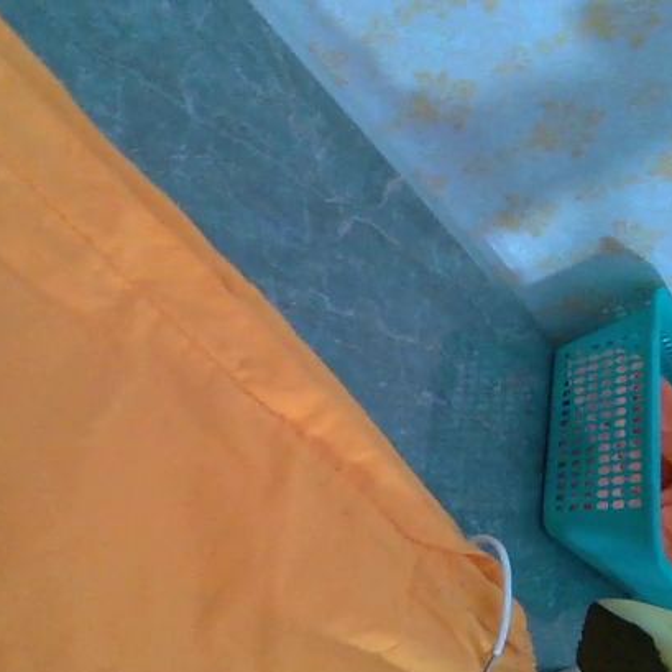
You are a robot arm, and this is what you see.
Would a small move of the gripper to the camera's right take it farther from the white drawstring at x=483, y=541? no
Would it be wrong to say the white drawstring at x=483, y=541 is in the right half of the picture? no
